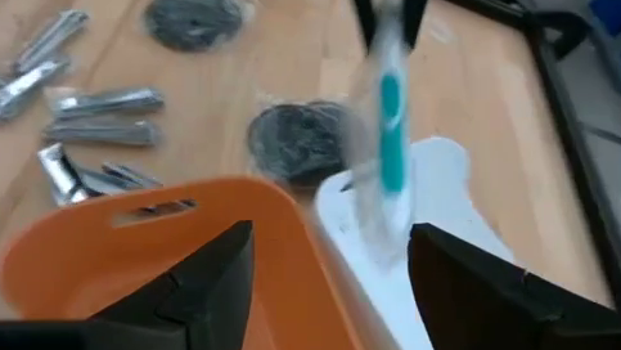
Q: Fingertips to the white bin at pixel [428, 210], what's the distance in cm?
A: About 22.3 cm.
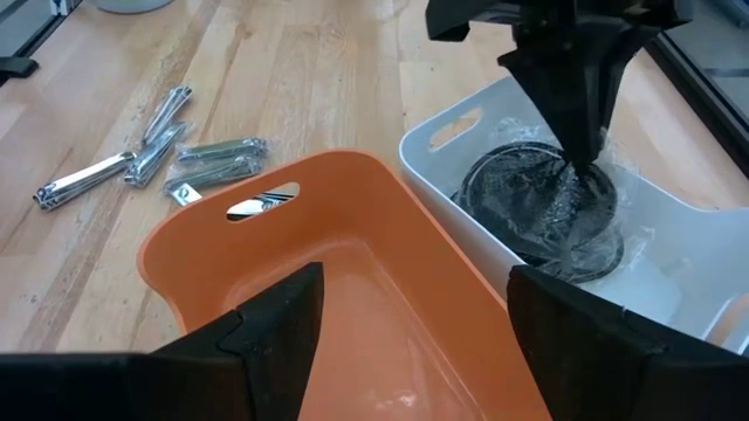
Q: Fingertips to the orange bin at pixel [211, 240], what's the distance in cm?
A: About 15.8 cm.
